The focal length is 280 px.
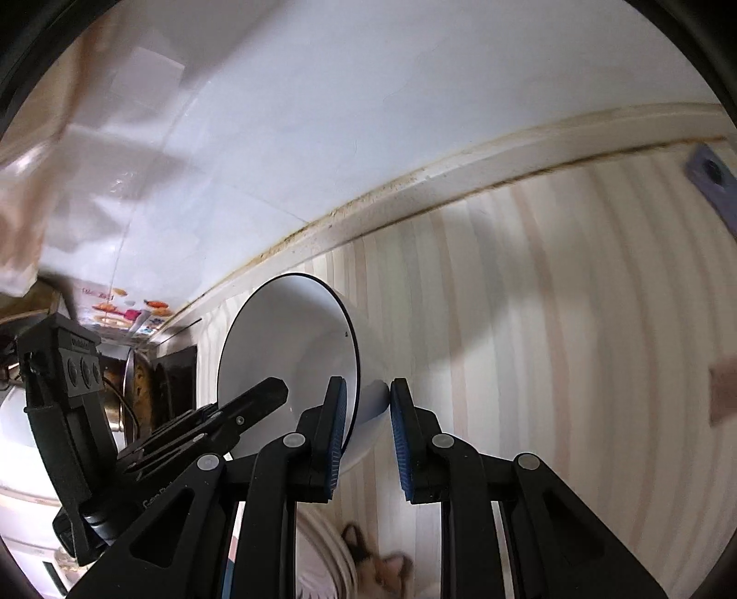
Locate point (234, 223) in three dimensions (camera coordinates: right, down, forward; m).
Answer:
(-0.150, -0.102, 0.282)

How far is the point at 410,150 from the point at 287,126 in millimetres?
101

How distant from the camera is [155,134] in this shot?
142mm

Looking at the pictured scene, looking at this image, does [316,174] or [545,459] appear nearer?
[545,459]

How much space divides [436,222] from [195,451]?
0.861 ft

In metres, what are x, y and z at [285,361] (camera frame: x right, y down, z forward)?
(-0.057, 0.031, 0.186)

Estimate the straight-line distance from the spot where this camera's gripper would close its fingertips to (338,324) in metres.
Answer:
0.055

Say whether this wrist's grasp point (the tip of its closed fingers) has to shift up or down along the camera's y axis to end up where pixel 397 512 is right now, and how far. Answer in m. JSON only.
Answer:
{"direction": "down", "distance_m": 0.151}

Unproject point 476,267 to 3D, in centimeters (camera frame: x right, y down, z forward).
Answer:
(9.1, -4.1, 22.9)

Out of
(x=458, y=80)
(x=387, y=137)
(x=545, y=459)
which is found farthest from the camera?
(x=387, y=137)

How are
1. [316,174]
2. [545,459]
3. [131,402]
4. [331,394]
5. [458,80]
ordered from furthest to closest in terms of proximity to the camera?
1. [131,402]
2. [316,174]
3. [545,459]
4. [458,80]
5. [331,394]

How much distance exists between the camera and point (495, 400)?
201 millimetres

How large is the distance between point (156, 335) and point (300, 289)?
2.678 feet

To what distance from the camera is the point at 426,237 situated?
10.29 inches

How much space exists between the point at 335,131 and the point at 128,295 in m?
0.512

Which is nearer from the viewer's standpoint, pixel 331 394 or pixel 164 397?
pixel 331 394

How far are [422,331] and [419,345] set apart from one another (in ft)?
0.041

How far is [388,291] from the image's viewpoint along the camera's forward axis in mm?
278

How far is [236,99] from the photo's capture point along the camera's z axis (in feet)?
0.451

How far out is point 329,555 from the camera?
0.206 meters

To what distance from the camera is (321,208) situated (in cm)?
27.8

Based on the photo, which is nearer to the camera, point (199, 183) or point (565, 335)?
point (565, 335)

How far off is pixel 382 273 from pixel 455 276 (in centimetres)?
7.8

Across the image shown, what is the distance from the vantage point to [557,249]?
188mm

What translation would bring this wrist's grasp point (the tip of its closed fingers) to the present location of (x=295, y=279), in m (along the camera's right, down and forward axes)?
(-0.040, -0.055, 0.014)

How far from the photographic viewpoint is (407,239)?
27.4cm

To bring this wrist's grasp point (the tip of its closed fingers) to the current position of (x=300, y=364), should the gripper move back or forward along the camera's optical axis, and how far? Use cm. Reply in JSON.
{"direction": "forward", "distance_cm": 5.7}
